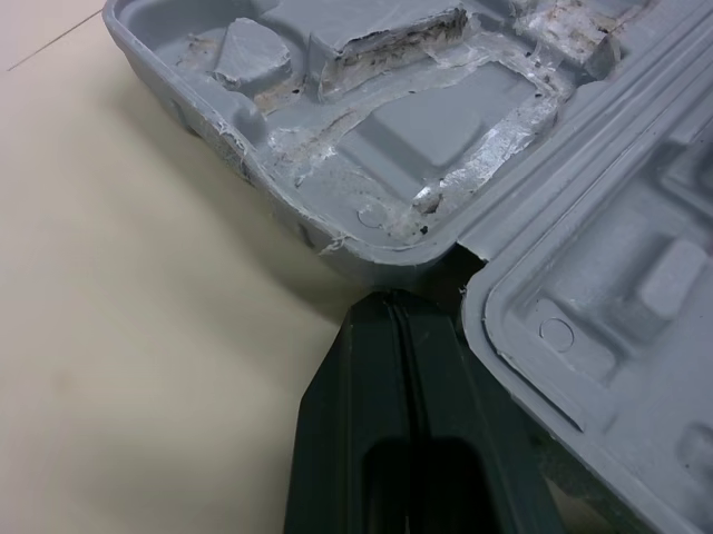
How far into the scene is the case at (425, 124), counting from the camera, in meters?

0.114 m or so.

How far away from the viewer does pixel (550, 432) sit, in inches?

Its depth is about 2.8 in.

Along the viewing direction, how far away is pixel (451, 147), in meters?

I'd estimate 0.111 m.

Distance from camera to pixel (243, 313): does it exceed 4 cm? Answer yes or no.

Yes

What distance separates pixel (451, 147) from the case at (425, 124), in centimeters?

That's roughly 1.0 cm.

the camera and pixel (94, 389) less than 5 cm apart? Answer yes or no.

No

